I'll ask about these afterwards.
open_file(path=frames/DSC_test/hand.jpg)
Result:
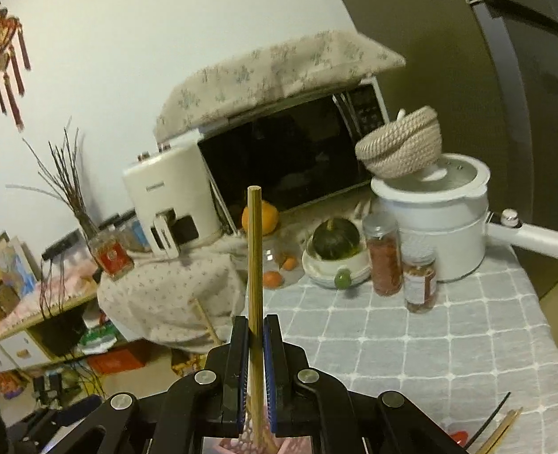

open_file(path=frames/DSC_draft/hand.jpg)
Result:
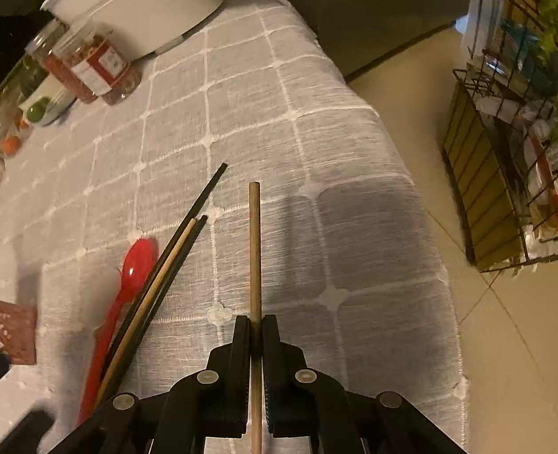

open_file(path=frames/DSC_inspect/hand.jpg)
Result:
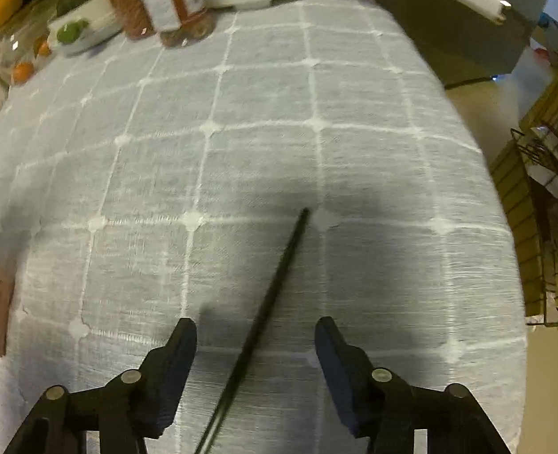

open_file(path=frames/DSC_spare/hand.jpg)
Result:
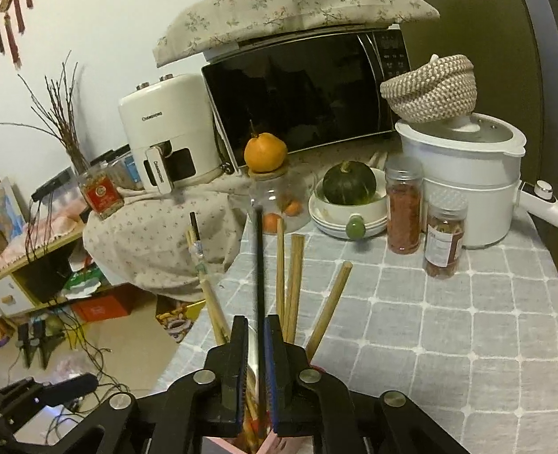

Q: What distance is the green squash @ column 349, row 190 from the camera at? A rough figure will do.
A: 45 centimetres
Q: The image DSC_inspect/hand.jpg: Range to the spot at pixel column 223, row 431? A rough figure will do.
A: 10 centimetres
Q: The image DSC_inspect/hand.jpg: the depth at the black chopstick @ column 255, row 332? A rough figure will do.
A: 12 centimetres
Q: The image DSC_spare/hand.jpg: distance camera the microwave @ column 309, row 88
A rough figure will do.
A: 51 centimetres
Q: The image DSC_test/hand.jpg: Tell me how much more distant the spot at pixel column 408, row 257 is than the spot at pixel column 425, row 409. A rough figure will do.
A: 12 centimetres
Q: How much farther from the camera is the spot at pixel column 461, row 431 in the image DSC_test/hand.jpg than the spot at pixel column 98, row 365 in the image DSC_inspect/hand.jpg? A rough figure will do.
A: 9 centimetres
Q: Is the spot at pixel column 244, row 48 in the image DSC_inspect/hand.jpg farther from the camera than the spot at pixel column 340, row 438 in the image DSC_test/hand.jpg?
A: yep
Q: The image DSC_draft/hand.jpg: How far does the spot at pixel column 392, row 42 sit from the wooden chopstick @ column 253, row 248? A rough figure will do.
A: 74 centimetres
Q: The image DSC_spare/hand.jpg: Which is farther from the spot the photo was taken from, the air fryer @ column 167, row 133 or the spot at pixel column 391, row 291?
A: the air fryer @ column 167, row 133
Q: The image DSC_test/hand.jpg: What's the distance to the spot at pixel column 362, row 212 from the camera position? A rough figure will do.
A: 70 centimetres
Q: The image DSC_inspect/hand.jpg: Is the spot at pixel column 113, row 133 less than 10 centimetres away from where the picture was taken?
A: nope
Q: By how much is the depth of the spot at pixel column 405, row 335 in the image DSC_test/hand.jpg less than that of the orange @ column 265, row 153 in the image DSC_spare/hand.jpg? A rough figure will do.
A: 9 centimetres
